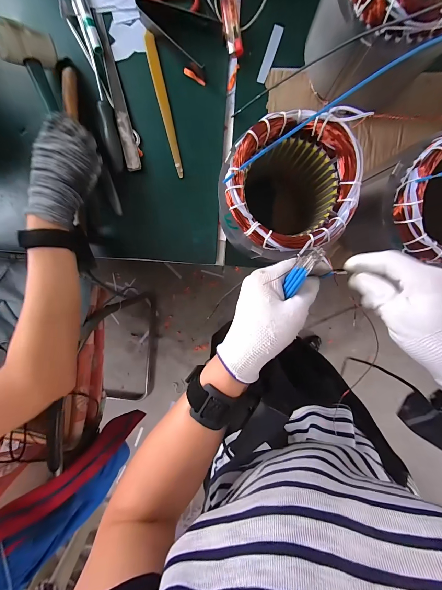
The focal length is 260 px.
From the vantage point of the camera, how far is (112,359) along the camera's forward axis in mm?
1269

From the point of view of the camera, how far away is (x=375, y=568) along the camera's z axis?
0.153 m

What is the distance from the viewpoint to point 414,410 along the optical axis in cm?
23.3

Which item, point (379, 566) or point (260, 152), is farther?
point (260, 152)

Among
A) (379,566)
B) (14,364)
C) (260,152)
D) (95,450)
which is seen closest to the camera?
(379,566)

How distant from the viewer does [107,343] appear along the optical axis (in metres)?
1.261

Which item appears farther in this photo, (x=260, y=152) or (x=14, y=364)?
(x=14, y=364)

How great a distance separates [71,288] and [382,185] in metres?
0.412

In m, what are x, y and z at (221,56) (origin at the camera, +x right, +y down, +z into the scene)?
(0.001, -0.369, 0.404)

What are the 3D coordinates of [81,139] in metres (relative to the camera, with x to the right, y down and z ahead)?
(-0.194, -0.215, 0.362)

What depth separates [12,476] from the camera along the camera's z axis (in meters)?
0.626

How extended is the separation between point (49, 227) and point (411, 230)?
0.434 meters

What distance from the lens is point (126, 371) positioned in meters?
1.289

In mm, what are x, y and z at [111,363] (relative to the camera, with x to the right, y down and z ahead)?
(-536, 336, 1273)

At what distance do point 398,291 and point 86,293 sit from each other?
27.53 inches

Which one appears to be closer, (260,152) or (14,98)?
(260,152)

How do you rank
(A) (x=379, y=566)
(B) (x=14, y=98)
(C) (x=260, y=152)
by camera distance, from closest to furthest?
(A) (x=379, y=566) → (C) (x=260, y=152) → (B) (x=14, y=98)

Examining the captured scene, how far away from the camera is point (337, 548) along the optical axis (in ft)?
0.521

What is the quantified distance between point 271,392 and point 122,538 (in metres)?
0.324

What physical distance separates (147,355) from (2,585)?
0.830 metres

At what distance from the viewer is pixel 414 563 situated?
0.504 feet

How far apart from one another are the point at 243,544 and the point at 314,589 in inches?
1.73

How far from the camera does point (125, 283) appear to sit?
4.089 ft
